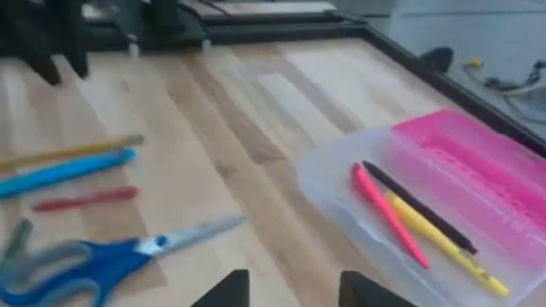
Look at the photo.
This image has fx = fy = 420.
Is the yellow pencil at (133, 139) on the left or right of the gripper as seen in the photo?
left
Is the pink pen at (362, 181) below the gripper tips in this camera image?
no
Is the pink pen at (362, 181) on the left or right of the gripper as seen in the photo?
right
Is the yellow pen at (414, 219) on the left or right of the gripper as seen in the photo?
right
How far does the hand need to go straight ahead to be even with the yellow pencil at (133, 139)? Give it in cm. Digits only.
34.1
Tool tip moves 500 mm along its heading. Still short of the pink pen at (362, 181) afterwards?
no
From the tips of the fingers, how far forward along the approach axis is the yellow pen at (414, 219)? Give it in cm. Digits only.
26.5
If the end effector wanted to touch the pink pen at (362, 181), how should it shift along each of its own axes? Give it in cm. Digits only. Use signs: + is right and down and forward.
[9.5, 6.0, 31.0]
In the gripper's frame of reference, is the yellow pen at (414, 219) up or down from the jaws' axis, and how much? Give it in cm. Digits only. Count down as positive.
8.5
